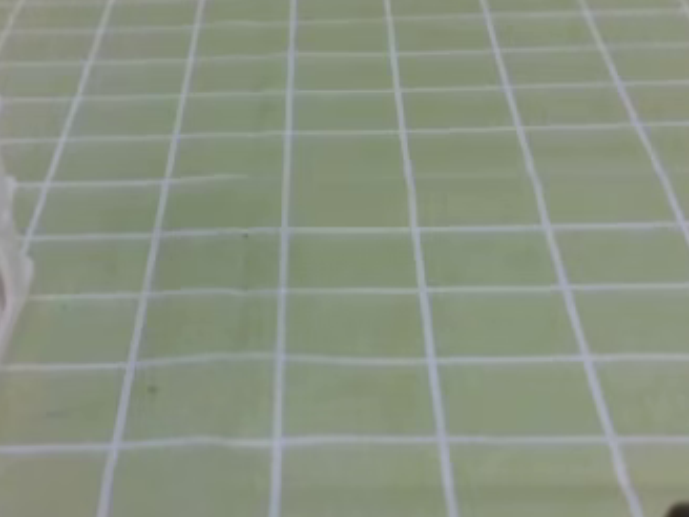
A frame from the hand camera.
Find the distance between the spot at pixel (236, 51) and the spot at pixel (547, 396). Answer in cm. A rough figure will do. Around 29cm.
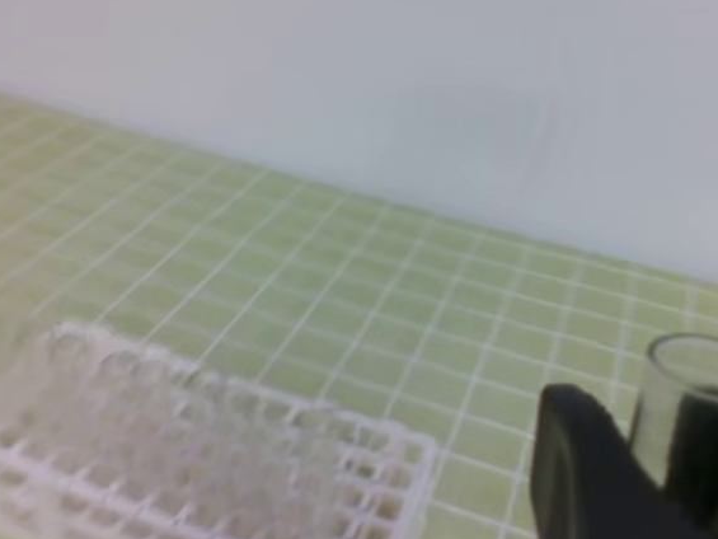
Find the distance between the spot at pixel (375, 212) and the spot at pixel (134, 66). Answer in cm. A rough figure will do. Around 31cm.
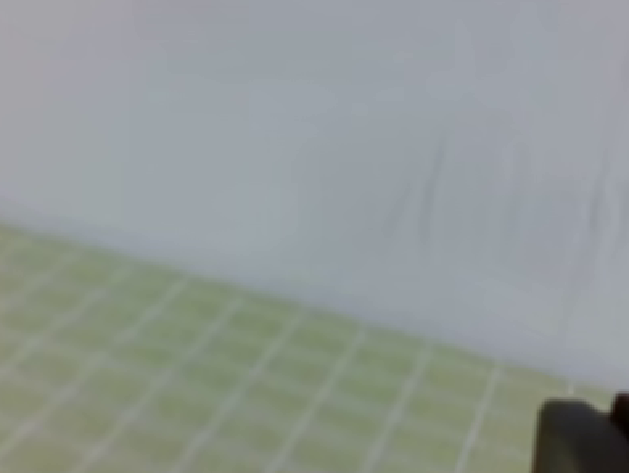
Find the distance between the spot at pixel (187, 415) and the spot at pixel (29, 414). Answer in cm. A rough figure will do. Around 9cm.
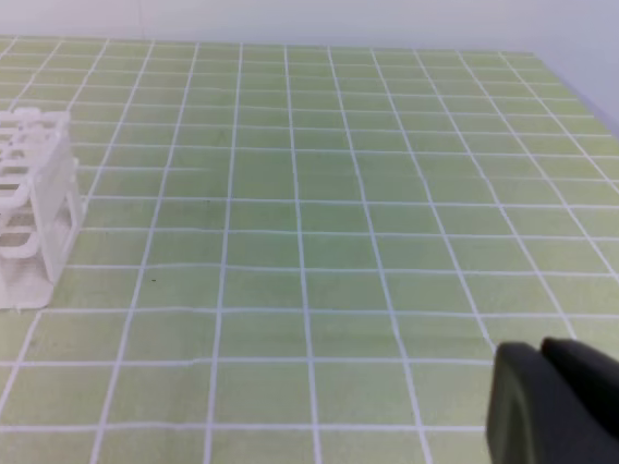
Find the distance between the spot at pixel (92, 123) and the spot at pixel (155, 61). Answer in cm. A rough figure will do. Around 16cm.
